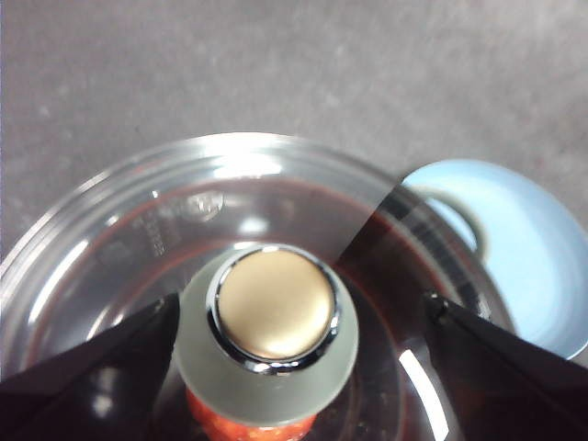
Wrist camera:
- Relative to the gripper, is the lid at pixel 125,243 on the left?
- yes
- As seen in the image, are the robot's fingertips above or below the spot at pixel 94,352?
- above
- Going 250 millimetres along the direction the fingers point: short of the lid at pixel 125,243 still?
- no
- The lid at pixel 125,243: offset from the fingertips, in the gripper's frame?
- left by 99 millimetres / down by 22 millimetres / forward by 101 millimetres
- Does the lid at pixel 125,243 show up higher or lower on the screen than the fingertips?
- higher
